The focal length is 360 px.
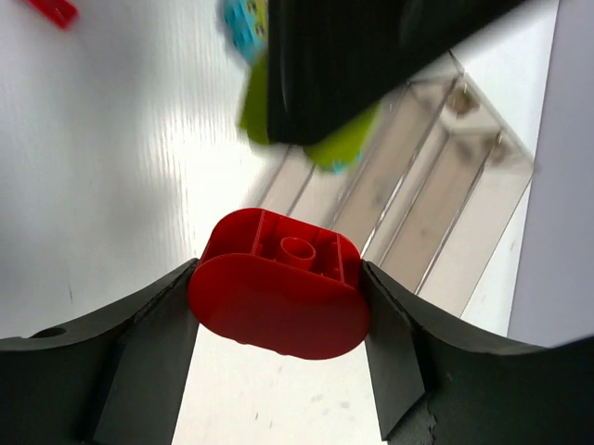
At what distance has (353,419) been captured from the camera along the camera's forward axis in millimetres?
426

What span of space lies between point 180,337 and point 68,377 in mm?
58

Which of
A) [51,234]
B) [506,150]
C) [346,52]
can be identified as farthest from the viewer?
[506,150]

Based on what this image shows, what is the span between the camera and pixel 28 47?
224 millimetres

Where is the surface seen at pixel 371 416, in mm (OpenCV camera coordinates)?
(91, 230, 439)

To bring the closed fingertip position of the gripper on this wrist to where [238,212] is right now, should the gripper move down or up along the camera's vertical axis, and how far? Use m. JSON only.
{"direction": "up", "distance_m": 0.022}

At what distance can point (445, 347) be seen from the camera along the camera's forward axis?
66mm

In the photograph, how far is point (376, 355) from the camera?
118 millimetres

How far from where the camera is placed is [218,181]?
0.30m

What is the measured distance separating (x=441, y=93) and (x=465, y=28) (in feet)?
1.08

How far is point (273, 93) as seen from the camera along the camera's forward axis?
7.6 centimetres

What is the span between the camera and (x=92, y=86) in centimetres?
24.4

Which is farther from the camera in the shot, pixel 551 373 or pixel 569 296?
pixel 569 296

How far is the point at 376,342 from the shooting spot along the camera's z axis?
11.8 centimetres

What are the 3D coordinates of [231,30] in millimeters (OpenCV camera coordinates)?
(-49, -149, 272)

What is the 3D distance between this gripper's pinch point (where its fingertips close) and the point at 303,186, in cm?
19.2

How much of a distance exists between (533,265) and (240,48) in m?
0.47

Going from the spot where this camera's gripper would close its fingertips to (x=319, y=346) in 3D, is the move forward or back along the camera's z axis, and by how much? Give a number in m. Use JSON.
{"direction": "back", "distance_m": 0.018}

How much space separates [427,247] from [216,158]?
0.867 feet

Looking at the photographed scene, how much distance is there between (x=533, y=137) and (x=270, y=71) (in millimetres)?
521

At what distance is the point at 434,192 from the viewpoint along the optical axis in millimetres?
410

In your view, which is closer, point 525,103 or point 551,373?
point 551,373

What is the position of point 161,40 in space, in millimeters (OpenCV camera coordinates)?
(-97, -134, 257)

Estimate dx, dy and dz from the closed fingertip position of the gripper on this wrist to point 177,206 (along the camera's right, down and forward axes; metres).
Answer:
(-0.088, -0.034, 0.136)

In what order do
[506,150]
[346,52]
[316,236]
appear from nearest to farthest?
[346,52] → [316,236] → [506,150]

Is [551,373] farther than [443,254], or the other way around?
[443,254]

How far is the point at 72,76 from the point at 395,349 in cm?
26.1
